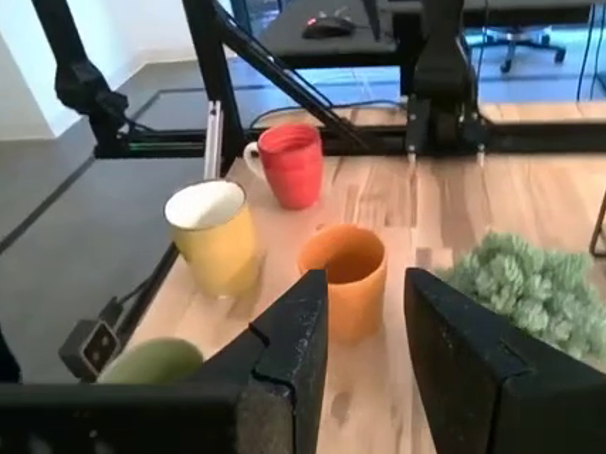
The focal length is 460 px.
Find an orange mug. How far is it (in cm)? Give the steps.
Position in the image: (346, 250)
Opposite edges: (326, 227), (375, 329)
Size in pixels = √((375 − 326)² + (329 − 227)²) = 113 px
Real size ≈ 11.8 cm
Distance = focal length × real size / size in pixels = 460 × 11.8 / 113 = 48.0 cm
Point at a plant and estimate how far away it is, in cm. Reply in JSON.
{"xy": [525, 280], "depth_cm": 35.2}
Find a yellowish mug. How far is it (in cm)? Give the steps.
Position in the image: (207, 212)
Opposite edges: (199, 183), (231, 295)
Size in pixels = √((231 − 199)² + (295 − 183)²) = 116 px
Real size ≈ 13.7 cm
Distance = focal length × real size / size in pixels = 460 × 13.7 / 116 = 54.3 cm
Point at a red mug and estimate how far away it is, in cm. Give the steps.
Position in the image: (290, 145)
Opposite edges: (283, 125), (283, 206)
Size in pixels = 206 − 125 = 81 px
Real size ≈ 11.4 cm
Distance = focal length × real size / size in pixels = 460 × 11.4 / 81 = 64.7 cm
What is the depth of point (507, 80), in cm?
291.0
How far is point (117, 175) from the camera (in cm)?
245.0
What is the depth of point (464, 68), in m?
0.637
